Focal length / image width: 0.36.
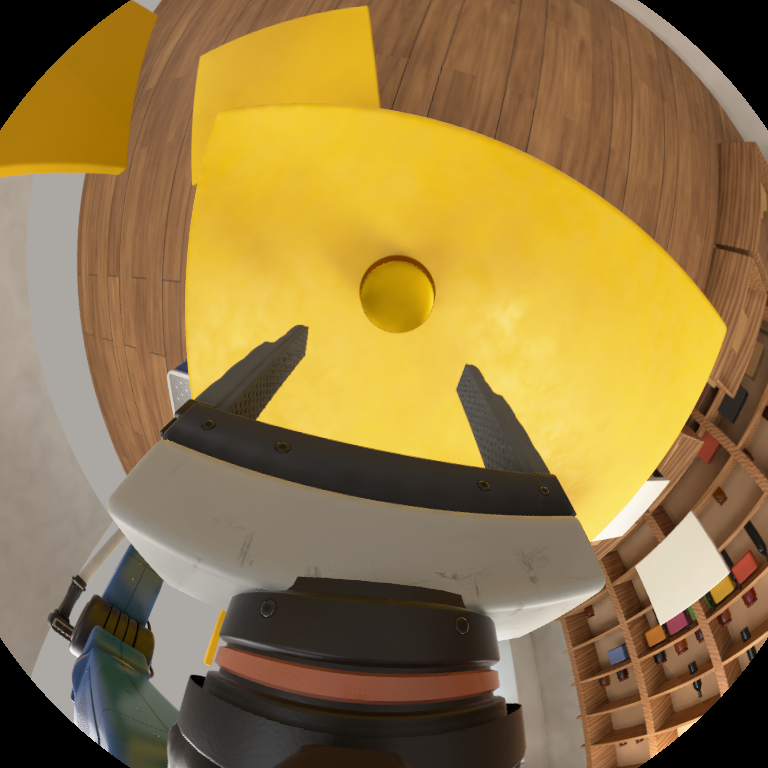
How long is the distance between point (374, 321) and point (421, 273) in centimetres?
5.3

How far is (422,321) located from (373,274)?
53mm

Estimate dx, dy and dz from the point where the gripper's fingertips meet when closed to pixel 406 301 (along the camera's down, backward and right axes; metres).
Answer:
(-0.045, -0.001, 0.017)

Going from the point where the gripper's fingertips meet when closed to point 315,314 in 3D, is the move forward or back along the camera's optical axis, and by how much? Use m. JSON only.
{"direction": "forward", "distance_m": 0.098}

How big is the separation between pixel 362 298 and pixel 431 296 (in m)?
0.05

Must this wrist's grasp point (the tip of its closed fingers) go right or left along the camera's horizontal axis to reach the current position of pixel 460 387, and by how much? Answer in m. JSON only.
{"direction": "right", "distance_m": 0.057}

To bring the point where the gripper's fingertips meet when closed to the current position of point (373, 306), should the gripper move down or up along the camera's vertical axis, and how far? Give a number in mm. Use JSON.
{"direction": "up", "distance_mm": 42}

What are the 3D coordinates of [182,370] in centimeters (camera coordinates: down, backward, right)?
(-5.3, -88.5, -78.7)

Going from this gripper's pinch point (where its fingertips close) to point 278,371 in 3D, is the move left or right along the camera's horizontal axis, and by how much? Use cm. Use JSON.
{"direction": "left", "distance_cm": 6.1}

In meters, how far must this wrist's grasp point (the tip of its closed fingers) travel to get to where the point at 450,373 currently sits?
0.15

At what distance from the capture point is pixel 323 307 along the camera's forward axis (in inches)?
11.88

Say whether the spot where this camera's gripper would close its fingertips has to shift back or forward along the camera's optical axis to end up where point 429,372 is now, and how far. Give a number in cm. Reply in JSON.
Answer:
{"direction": "forward", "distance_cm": 12.6}

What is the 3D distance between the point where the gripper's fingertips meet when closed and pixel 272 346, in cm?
8.7

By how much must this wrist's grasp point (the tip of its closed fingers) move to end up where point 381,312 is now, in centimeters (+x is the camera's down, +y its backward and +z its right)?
(-3.7, -0.6, -0.3)

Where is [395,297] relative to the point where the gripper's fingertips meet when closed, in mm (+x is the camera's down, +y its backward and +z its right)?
(-48, 0, 8)

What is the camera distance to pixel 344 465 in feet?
0.23

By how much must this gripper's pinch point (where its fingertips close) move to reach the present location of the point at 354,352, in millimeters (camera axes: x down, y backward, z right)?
(-18, -118, -36)

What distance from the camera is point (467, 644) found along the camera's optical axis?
30 mm

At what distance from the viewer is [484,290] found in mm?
284

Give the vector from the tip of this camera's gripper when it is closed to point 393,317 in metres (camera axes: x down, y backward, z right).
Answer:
(-0.033, -0.007, 0.007)
